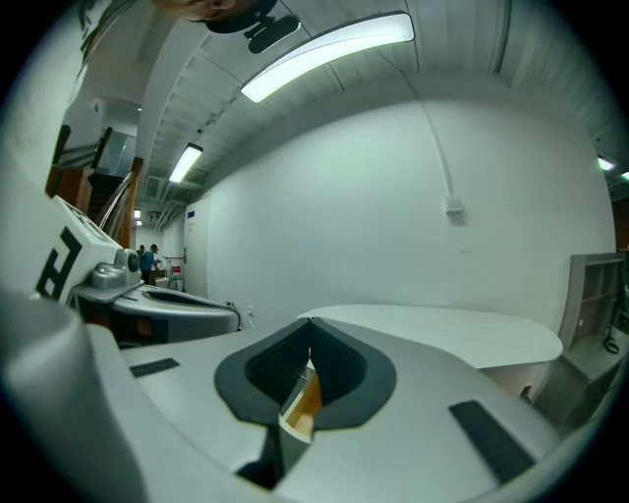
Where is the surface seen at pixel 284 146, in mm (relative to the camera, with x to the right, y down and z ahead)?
(-297, -1010, 1303)

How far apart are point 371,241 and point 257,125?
73.34 inches

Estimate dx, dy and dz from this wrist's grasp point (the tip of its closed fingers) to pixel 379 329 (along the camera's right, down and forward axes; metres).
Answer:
(0.280, 0.288, 0.436)

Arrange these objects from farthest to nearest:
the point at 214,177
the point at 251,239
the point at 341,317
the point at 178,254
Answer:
the point at 178,254 > the point at 214,177 > the point at 251,239 > the point at 341,317

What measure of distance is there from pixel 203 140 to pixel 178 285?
3535 millimetres

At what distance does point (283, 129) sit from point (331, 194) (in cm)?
104.6

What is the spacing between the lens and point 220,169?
2096mm

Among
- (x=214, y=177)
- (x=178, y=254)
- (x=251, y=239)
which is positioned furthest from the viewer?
(x=178, y=254)

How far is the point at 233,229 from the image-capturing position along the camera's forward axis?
1.717 m

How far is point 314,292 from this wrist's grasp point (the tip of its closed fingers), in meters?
1.022

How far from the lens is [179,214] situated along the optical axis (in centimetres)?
352.1

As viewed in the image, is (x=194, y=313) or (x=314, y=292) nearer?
(x=194, y=313)

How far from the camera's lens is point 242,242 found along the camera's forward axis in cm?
159.5

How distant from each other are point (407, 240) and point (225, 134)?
92.01 inches

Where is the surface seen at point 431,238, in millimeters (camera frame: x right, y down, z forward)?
(656, -53, 700)

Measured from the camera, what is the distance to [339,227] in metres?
0.998

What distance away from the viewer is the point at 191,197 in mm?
2929

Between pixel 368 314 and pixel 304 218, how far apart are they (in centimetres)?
81.4

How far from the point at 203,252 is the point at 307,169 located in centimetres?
224.3

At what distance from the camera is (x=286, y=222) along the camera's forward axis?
4.088 ft

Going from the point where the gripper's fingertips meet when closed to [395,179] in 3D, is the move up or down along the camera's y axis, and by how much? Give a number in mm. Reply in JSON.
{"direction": "up", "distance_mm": 478}

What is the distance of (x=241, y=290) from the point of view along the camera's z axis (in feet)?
5.250

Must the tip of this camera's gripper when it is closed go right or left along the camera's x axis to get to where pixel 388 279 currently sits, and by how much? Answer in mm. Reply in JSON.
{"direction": "right", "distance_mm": 451}

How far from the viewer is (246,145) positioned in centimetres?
171.3

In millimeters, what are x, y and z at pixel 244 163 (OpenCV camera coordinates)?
(-913, -1100, 1682)

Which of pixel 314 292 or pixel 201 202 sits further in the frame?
pixel 201 202
